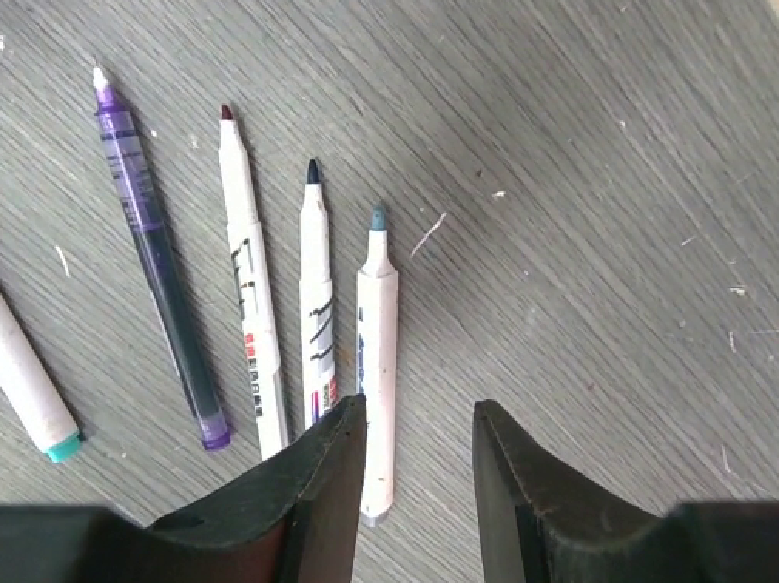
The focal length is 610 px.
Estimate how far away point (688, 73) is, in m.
0.176
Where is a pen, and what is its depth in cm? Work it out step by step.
Pixel: (121, 142)
Edge pixels: (97, 66), (215, 449)
Span in the image = sqrt((215 - 97)^2 + (449 - 66)^2) = 401 px
Actual span: about 12.0 cm
Distance from the camera = focal length * actual span / span in the image = 610 * 12.0 / 401 = 18.3 cm
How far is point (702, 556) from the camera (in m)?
0.033
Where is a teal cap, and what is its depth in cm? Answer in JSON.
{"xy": [67, 448], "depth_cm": 20.2}
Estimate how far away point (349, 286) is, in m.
0.195
